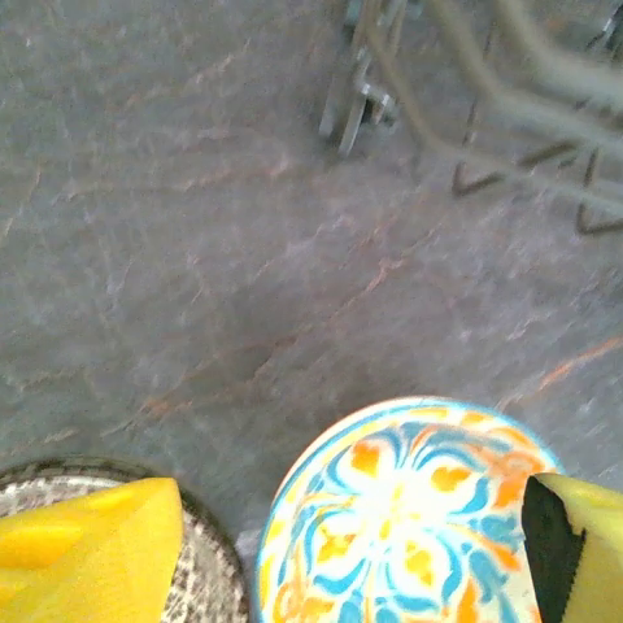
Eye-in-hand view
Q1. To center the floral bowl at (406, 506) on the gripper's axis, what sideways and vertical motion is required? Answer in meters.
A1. 0.026 m to the right, then 0.105 m down

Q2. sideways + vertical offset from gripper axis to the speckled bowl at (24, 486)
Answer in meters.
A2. 0.098 m to the left, then 0.042 m down

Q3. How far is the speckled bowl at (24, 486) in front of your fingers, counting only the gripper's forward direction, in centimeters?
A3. 4.5 cm

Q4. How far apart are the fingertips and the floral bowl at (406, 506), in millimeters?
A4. 146 mm

